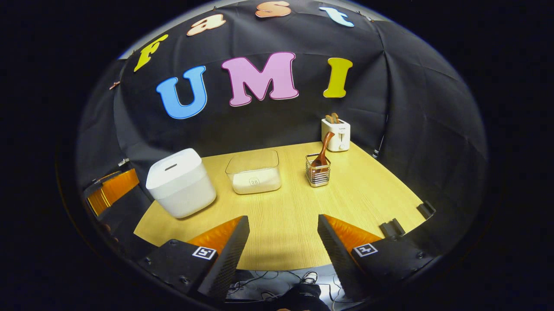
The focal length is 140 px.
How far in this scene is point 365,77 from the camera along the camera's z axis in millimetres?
579

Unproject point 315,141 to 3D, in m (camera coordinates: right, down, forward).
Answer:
(0.254, -0.140, 0.912)

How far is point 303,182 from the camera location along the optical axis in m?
0.54

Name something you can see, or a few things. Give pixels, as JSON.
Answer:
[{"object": "shoe", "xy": [308, 276]}]

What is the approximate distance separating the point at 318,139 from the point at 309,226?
69.7cm

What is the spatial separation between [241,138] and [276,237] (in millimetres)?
653

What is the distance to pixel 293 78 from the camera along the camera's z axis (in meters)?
0.59

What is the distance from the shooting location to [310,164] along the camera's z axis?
513 millimetres

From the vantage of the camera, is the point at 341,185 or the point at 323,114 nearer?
the point at 341,185

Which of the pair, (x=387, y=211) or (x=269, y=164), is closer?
(x=387, y=211)

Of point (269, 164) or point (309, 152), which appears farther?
point (309, 152)

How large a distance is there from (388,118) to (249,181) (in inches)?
36.73

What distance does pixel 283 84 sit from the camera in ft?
1.97

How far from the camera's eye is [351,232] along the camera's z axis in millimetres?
93

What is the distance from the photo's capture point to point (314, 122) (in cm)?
82.0

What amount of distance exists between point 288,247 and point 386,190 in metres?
0.41

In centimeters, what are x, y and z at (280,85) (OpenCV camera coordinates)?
(1.4, -41.6, 60.1)

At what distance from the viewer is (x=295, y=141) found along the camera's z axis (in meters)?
0.89
